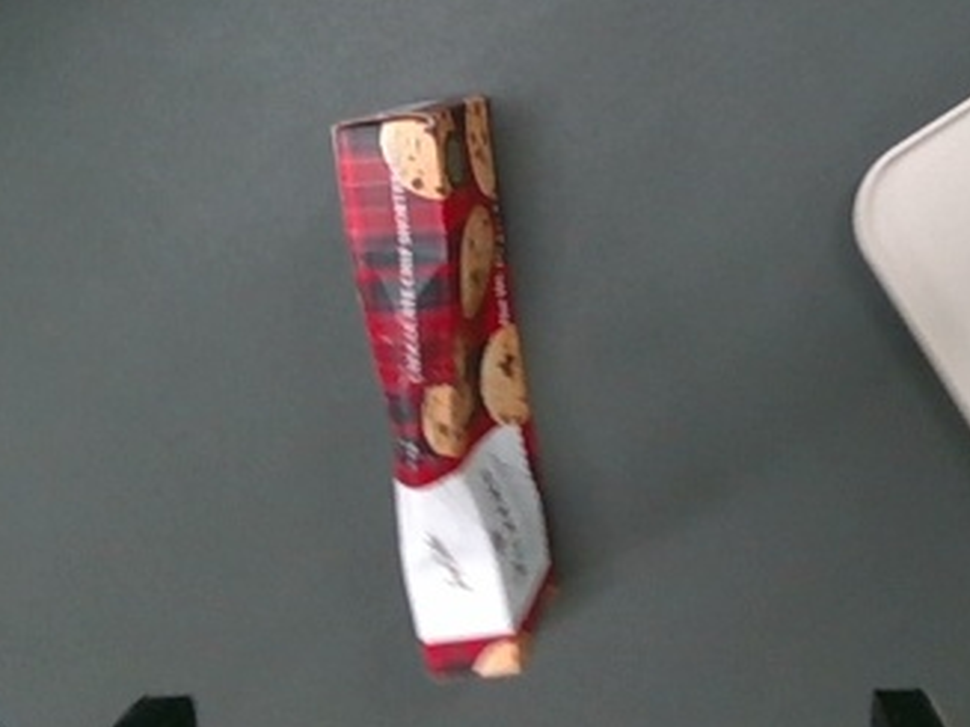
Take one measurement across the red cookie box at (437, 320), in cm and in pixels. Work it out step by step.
True size ≈ 23.4 cm
Opposite edges: (408, 108), (488, 675)
Size in pixels = sqrt((488 - 408)^2 + (675 - 108)^2) = 573 px
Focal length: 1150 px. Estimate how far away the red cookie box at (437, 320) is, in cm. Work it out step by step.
Distance from the camera = focal length * true size / size in pixels = 1150 * 23.4 / 573 = 47.0 cm
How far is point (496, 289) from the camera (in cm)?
51.2
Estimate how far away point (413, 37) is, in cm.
50.4
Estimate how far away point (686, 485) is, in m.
0.546
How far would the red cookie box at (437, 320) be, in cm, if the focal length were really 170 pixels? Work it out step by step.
Distance from the camera = focal length * true size / size in pixels = 170 * 23.4 / 573 = 6.9 cm
